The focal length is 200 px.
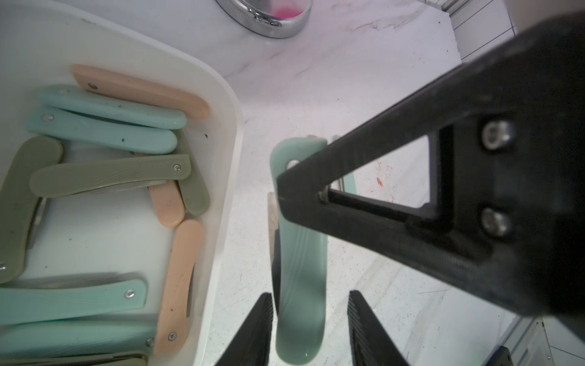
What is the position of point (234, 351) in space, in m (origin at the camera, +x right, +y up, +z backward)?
(-0.021, -0.047, -0.062)

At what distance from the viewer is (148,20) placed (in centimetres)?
20.9

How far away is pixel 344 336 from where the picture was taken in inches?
10.11

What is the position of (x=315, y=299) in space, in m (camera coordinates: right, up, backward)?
(0.006, -0.047, -0.089)

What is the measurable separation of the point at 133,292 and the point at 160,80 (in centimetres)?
16.9

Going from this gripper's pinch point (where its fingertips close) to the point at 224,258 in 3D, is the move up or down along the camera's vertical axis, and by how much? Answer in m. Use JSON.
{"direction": "down", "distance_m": 0.021}

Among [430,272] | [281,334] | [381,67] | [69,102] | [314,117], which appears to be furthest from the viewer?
[381,67]

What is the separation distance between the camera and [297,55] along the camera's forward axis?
29.1 cm

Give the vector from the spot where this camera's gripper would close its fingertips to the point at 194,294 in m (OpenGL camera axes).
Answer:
(-0.094, -0.040, -0.084)

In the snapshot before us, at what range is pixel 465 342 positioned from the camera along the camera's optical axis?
366 mm

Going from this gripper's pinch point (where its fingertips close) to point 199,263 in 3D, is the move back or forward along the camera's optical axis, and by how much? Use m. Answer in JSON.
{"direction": "forward", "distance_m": 0.094}

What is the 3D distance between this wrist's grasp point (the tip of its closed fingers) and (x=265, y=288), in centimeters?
14.4

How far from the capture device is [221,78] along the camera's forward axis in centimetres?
17.0

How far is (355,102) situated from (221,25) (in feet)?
0.68

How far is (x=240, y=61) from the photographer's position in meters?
0.25

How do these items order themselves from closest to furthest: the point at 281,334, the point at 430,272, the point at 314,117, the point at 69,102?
the point at 430,272 < the point at 281,334 < the point at 69,102 < the point at 314,117

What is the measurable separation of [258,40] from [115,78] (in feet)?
0.54

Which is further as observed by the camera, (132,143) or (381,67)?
(381,67)

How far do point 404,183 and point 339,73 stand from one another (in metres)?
0.20

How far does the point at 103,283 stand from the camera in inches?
6.34

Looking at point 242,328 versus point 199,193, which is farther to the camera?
point 199,193

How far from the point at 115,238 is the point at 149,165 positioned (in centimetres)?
6.2

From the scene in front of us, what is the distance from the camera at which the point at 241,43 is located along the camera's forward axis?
25.3cm

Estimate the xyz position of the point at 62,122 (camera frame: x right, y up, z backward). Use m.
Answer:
(-0.186, 0.044, -0.159)

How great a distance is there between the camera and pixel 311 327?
0.292 ft

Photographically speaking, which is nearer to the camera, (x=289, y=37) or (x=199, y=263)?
(x=199, y=263)

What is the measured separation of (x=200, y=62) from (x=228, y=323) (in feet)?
0.73
